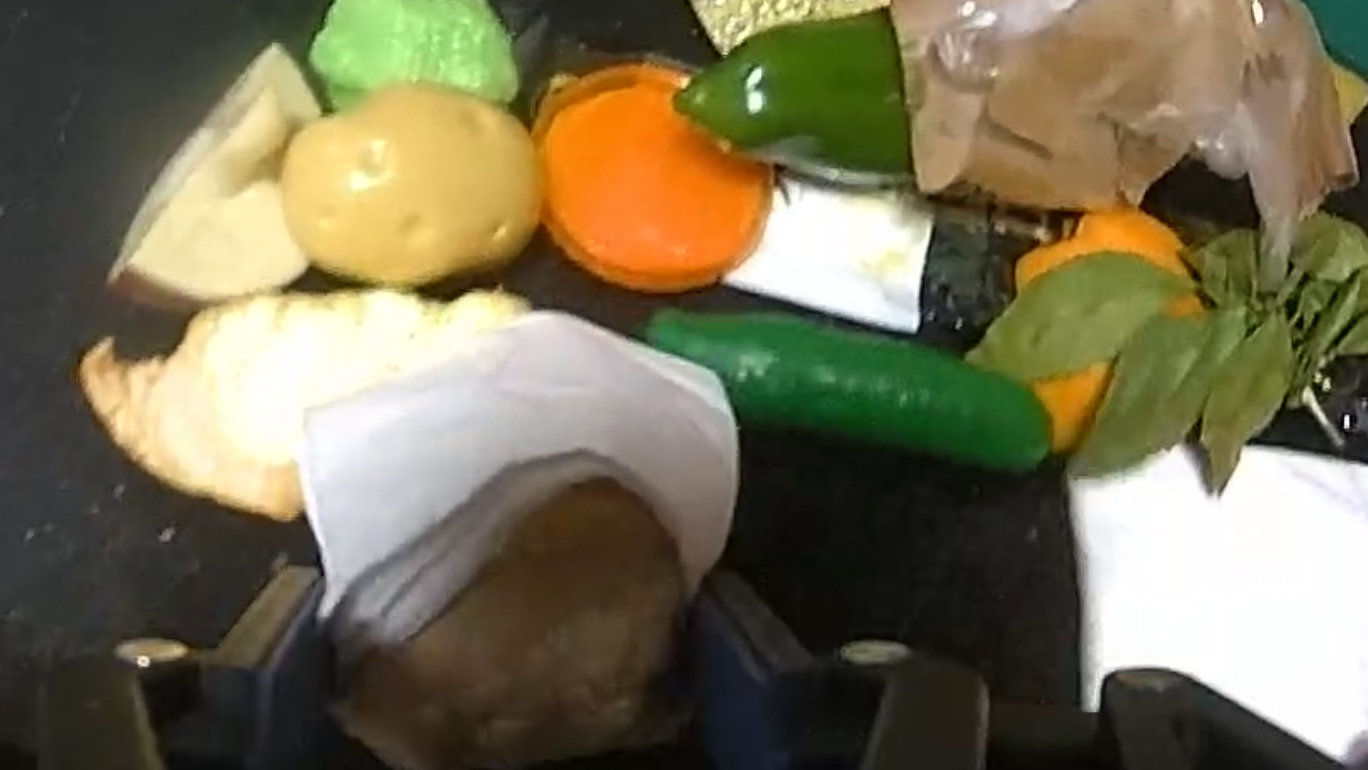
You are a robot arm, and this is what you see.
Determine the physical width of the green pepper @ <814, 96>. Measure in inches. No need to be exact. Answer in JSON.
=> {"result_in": 1}
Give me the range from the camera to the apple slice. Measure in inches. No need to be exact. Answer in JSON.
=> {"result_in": 8}
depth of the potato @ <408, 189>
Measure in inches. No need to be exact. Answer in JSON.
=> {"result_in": 8}
